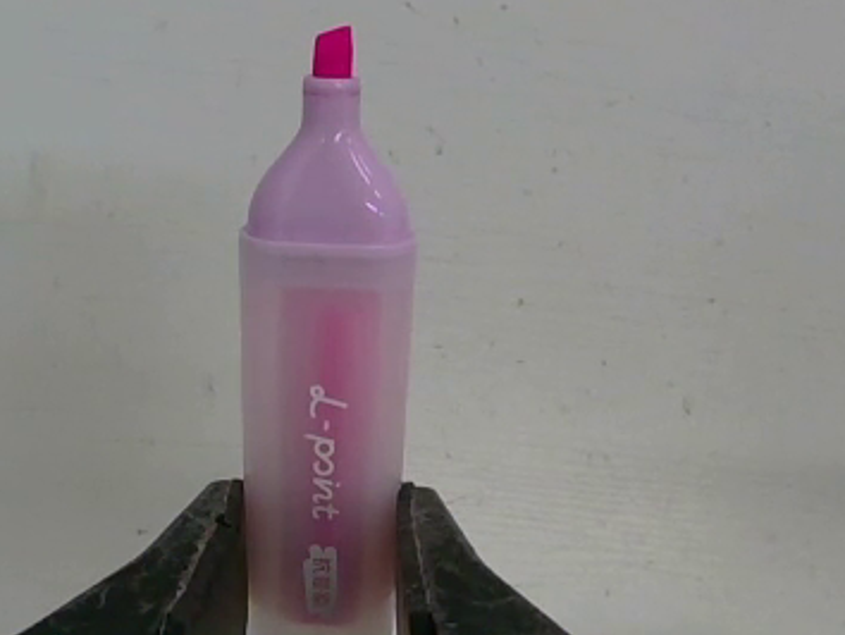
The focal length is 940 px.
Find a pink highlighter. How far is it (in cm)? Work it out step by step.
Location: (325, 239)
Opposite edges: (244, 368), (406, 368)
Apparent size = 406 − 244 = 162 px
Real size ≈ 2.3 cm
Depth = focal length × real size / apparent size = 940 × 2.3 / 162 = 13.3 cm
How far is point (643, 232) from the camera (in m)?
0.343
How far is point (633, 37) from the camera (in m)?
0.361
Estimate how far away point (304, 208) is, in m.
0.121
